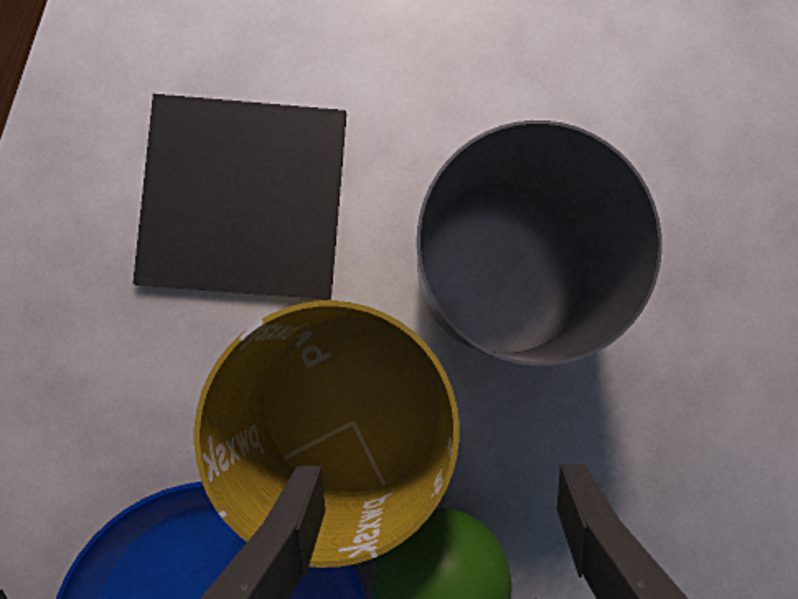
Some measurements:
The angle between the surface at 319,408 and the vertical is 90°.
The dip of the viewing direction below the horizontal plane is 86°.
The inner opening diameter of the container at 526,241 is 8.0 centimetres.
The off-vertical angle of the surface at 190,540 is 90°.
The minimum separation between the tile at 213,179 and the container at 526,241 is 3.9 centimetres.
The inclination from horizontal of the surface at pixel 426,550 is 51°.
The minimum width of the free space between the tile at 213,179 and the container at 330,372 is 0.8 centimetres.
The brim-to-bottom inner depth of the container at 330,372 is 6.6 centimetres.
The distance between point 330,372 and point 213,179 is 10.6 centimetres.
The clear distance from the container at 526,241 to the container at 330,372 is 1.0 centimetres.
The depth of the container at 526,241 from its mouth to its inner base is 6.6 centimetres.
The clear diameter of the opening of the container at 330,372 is 8.1 centimetres.
